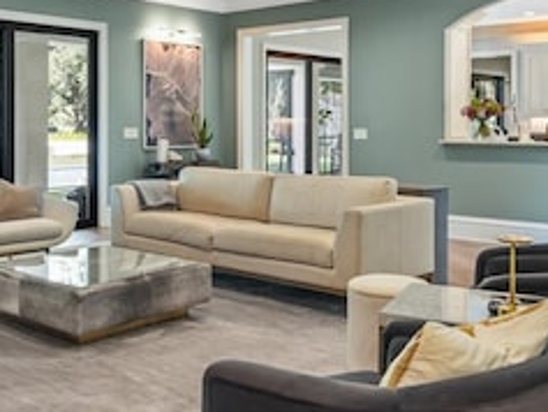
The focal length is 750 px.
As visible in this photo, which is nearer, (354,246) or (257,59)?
(354,246)

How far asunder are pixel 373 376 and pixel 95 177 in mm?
6293

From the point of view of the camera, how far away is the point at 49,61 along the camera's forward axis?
25.5ft

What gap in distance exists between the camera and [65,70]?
7954 millimetres

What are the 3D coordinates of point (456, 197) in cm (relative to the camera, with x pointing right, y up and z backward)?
(185, 11, -813)

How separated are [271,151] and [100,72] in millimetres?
3250

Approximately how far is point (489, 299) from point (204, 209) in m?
3.31

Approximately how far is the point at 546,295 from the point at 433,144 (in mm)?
5042

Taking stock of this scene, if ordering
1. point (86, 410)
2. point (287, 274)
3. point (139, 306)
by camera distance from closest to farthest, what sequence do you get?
point (86, 410) < point (139, 306) < point (287, 274)

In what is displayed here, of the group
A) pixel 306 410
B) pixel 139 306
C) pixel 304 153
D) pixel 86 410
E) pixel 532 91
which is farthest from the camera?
pixel 304 153

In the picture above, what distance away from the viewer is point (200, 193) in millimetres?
6339

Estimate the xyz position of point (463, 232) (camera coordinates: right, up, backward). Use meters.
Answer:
(1.90, -0.25, -8.08)

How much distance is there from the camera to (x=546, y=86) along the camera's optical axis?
9.33 m

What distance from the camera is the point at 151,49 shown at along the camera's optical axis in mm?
8706

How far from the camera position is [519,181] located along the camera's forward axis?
7706 mm

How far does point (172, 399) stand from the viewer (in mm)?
3345

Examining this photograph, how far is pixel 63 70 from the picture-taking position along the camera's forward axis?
793 cm

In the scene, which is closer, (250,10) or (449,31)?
(449,31)

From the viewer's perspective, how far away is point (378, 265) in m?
4.92

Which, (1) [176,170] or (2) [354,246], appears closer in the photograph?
(2) [354,246]

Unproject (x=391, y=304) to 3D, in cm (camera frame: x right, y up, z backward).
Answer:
(48, -41, -332)

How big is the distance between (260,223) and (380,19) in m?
3.63

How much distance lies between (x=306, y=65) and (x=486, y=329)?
940 cm
